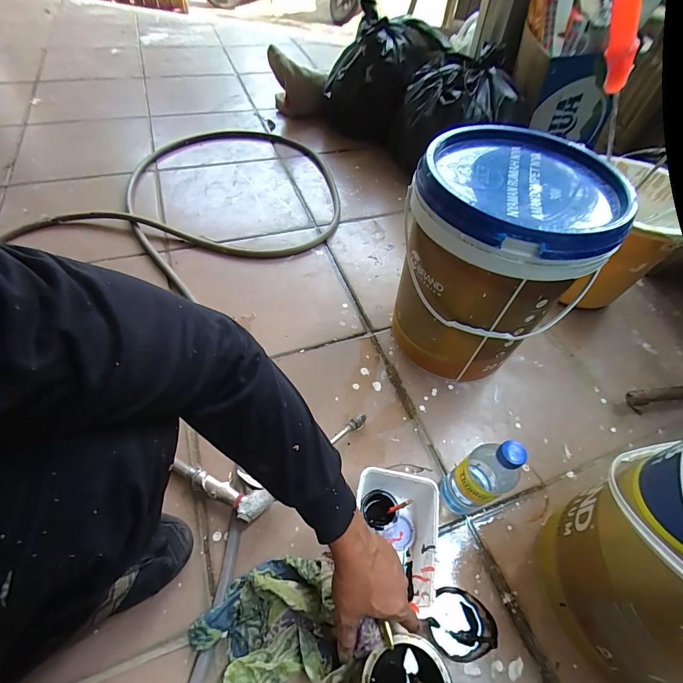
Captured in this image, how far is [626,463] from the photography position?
18.86 inches

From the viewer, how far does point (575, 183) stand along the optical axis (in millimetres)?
542

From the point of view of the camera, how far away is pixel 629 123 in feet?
3.642

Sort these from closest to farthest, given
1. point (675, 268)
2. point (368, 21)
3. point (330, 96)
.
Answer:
1. point (675, 268)
2. point (368, 21)
3. point (330, 96)

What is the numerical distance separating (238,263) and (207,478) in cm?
55.4

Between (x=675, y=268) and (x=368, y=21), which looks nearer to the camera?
(x=675, y=268)

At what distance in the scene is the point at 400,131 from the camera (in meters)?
1.098

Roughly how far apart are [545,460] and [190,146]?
54.86 inches

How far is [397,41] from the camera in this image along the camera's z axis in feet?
3.516

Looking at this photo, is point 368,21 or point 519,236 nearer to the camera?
point 519,236

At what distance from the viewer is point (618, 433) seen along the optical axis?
0.692m

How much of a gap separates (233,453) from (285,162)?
1.175 metres

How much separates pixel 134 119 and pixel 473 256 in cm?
156.2

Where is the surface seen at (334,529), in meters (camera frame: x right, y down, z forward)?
(-0.007, 0.193, 0.370)

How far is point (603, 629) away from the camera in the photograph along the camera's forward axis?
17.17 inches

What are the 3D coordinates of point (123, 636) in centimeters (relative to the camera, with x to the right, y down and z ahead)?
(-29.0, 39.4, 48.1)

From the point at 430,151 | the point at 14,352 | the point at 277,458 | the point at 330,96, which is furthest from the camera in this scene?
the point at 330,96

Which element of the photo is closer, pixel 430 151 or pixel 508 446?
pixel 508 446

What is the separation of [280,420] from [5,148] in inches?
59.66

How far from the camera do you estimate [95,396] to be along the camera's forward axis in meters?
0.205

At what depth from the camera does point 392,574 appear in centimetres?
41.0

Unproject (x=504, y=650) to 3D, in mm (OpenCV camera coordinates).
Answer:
(225, 426, 497)

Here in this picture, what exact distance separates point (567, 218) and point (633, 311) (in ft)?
1.897
